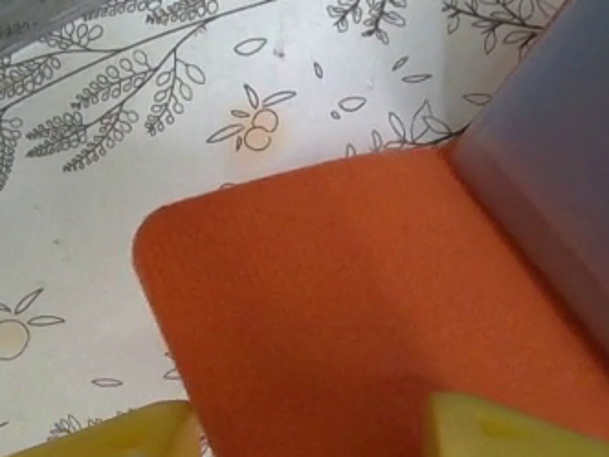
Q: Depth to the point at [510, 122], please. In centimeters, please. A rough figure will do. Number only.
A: 12
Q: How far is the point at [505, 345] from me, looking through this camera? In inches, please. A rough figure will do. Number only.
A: 4
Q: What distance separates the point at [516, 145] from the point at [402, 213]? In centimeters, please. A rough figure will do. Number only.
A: 2
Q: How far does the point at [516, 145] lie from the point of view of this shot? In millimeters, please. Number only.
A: 119
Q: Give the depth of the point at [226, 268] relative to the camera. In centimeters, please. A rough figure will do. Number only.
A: 11
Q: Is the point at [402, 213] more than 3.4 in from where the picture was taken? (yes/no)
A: Yes
